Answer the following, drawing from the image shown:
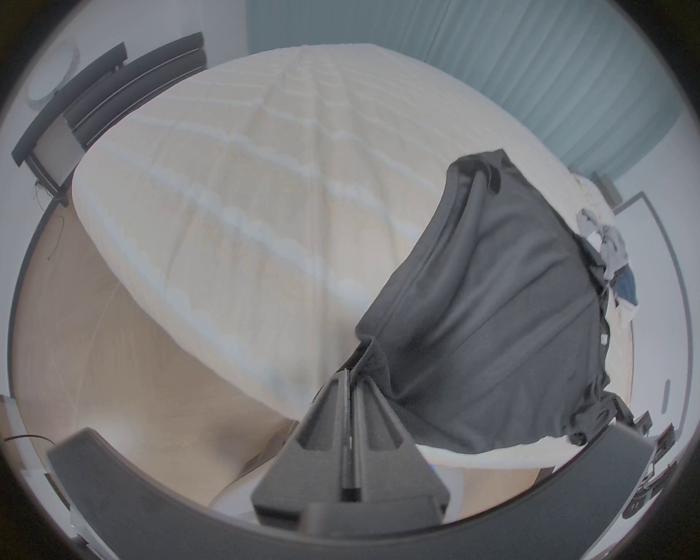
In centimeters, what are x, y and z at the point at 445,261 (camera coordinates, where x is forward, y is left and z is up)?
(14.3, -7.9, 1.5)

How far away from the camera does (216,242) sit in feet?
0.394

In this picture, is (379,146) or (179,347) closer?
(179,347)

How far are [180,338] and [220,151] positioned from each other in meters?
0.177

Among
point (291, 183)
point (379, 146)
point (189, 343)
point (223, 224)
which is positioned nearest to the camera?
point (189, 343)

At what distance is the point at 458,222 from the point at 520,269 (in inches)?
3.63

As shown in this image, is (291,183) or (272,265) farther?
(291,183)

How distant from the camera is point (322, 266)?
130 millimetres

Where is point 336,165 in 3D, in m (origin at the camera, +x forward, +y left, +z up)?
(0.163, 0.012, 0.108)

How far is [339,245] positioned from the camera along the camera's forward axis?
13.8 cm

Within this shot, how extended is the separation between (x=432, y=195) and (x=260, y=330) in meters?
0.199

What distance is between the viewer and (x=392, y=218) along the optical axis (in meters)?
0.155

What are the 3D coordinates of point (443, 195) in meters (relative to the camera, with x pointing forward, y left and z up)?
(0.181, -0.103, 0.091)

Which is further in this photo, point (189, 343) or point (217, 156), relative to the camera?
point (217, 156)

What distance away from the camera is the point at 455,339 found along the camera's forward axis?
0.126 metres

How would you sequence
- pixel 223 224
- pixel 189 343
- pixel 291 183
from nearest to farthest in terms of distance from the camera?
pixel 189 343, pixel 223 224, pixel 291 183

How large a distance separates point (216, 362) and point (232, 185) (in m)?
0.141

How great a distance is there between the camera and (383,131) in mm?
202

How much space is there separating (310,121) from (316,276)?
19.3cm

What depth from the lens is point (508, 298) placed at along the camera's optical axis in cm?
15.2

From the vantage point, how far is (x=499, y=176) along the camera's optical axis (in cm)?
18.9

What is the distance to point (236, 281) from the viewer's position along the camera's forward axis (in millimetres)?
116

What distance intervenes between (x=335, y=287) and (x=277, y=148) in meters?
0.153
